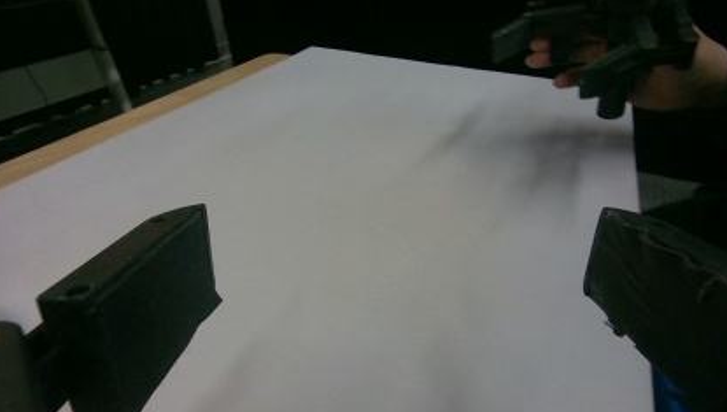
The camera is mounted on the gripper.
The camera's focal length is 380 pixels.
1. How far off is the bare table at pixel (359, 213) from the spot at pixel (363, 393)? Measure in millimetres.
145mm
2. Tell me the distance from the viewpoint to the bare table at pixel (359, 213). Measure in millimetres.
304mm
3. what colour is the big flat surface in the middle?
white
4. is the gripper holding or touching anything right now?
no, its jaws are open with nothing between them.
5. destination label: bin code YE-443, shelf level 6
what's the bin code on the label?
YE-443
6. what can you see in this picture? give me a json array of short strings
["table", "gripper jaws", "person's hand", "dark device in the hand", "metal poles"]
